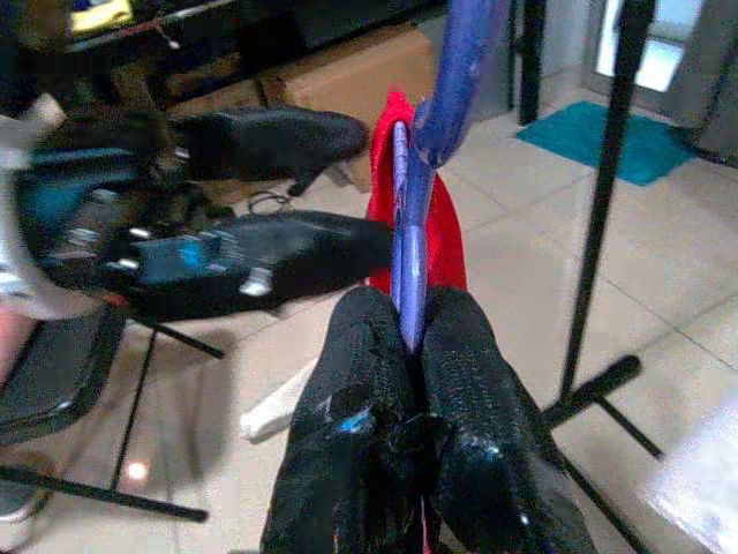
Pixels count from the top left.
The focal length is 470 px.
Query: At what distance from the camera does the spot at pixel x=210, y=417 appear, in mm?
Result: Around 1050 mm
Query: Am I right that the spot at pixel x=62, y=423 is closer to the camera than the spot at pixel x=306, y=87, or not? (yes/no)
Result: Yes
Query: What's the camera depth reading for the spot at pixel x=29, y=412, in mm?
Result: Around 692 mm
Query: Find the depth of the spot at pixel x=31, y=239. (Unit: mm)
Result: Around 126 mm
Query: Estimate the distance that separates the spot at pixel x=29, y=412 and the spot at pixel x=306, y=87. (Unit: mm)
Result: Around 998 mm
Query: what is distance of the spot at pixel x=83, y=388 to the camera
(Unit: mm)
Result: Around 723 mm
